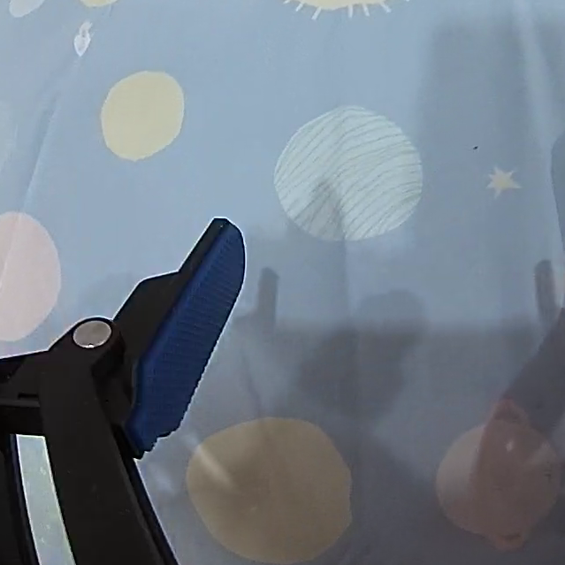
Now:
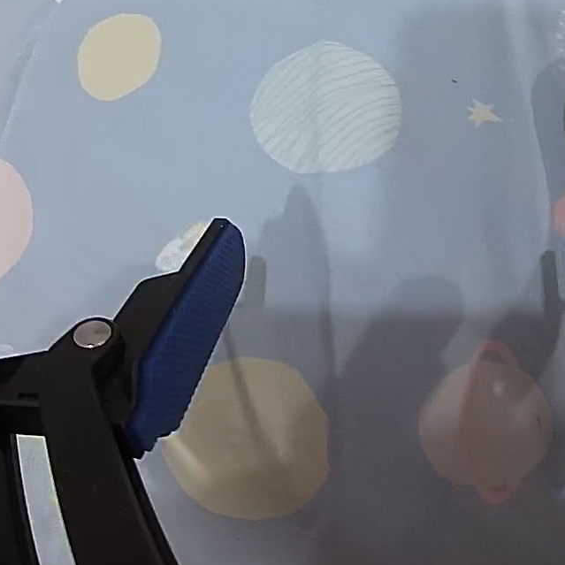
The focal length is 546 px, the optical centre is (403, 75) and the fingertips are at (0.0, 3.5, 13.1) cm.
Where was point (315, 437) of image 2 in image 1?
[339, 492]
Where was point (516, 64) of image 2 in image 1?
[536, 127]
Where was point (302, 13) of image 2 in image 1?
[325, 75]
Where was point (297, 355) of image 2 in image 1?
[323, 415]
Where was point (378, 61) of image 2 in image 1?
[400, 126]
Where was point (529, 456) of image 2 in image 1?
[538, 507]
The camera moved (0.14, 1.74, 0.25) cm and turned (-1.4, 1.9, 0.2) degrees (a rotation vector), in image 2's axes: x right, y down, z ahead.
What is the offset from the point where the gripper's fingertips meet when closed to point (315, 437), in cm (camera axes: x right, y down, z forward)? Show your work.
Match in image 1: (339, 492)
Lens distortion: too large to triangulate
Depth by eye ≈ 11.5 cm
Right of the camera ≈ -2.2 cm
Down from the camera ≈ 9.2 cm
Offset = (right, down, depth) - fingertips = (-2.2, 9.2, 11.5) - (0.0, 3.5, 13.1) = (-2.2, 5.7, -1.6) cm
Is that point where the fingertips would close? no
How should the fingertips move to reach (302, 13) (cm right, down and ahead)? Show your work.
Match in image 1: (325, 75)
Lens distortion: small
With the camera's turn undone = (325, 75) rotated by (1.4, -1.9, -0.2) degrees = (306, 62)
Disparity in y = 62 - 13 = 49 px
Pixels from centre = 62 - 75 = -13 px
Depth = (focal length · move down - pixels from centre · move ahead) / disparity = (546 · 1.74 - (-13) · 0.25) / 49 = (950.04 - (-3.25)) / 49 = 953.29 / 49 = 19.5 cm
Right of the camera = (x - centre x) · depth / focal length = (302 - 403) · 19.5 / 546 = -3.6 cm
Down from the camera = (y - centre y) · depth / focal length = (13 - 75) · 19.5 / 546 = -2.2 cm
Offset = (right, down, depth) - fingertips = (-3.6, -2.2, 19.5) - (0.0, 3.5, 13.1) = (-3.6, -5.7, 6.4) cm
Is that point where the fingertips would close? no
